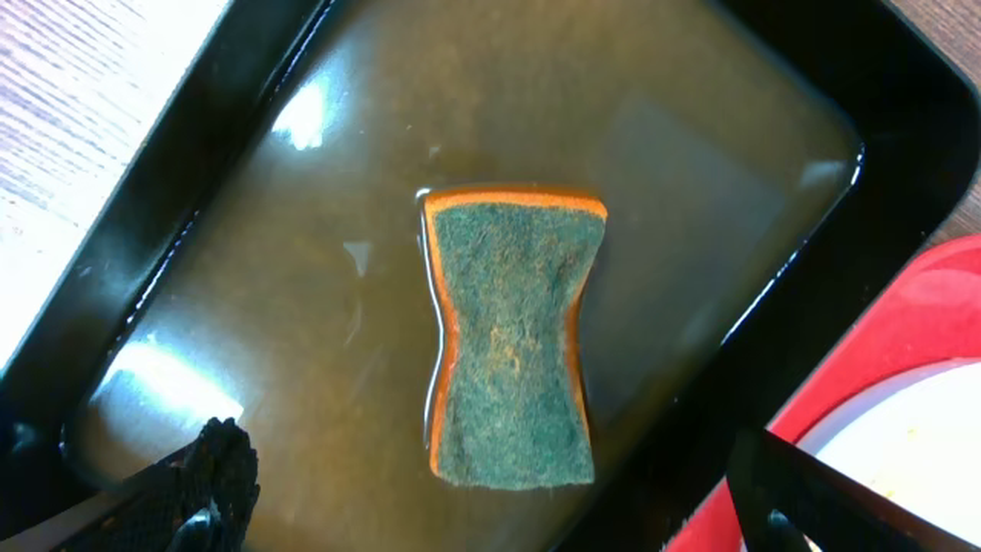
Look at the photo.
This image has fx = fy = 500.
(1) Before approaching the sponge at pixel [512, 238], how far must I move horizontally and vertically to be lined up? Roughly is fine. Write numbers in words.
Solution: one centimetre right, two centimetres up
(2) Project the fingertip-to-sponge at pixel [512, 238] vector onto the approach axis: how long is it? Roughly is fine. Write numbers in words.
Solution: six centimetres
